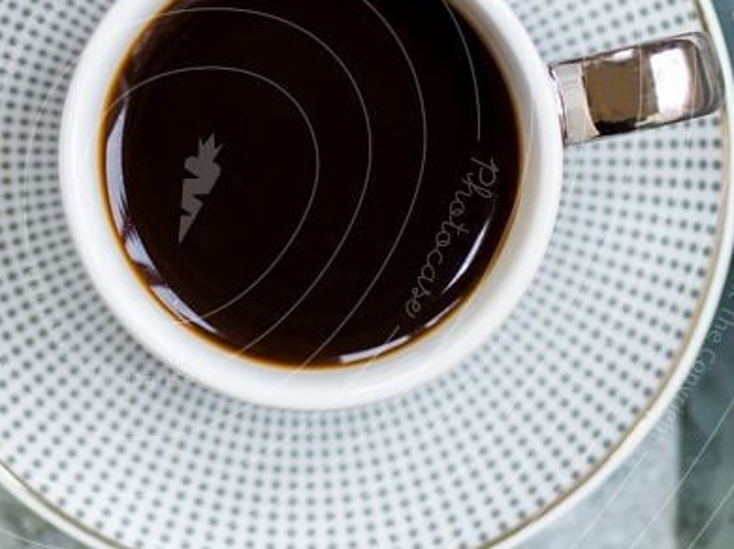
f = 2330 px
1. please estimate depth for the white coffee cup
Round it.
Close to 32 centimeters.
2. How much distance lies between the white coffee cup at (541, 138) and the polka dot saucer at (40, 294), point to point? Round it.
Just about 8 centimeters.
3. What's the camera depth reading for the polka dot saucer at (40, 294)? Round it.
Depth: 35 centimeters.
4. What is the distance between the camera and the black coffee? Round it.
The camera is 34 centimeters from the black coffee.
